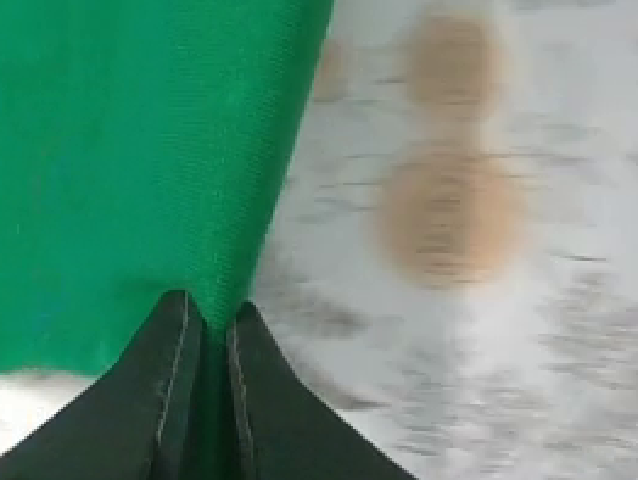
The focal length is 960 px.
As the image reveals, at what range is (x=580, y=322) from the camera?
260 mm

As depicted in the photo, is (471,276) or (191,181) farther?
(471,276)

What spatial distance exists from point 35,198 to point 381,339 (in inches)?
4.04

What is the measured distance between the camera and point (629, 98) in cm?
26.2

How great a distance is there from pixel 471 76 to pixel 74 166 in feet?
0.365

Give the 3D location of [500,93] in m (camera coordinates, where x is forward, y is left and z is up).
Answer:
(0.266, -0.049, 0.040)

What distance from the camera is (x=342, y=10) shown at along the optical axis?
273mm

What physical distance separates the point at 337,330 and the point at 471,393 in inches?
1.55

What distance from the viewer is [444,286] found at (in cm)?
26.5

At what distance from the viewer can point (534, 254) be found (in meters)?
0.263

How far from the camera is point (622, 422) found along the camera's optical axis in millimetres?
257

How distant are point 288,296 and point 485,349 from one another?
2.17 inches

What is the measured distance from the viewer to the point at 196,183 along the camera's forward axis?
146 millimetres

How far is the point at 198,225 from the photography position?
0.144 m

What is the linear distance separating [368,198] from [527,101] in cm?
5.0

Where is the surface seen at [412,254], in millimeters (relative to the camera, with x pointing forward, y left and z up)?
(267, -25, -4)

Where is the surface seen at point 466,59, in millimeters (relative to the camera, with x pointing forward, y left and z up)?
(268, -40, 50)

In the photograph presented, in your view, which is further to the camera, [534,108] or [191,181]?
[534,108]

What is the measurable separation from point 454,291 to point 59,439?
187 mm

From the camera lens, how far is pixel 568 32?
0.265 metres
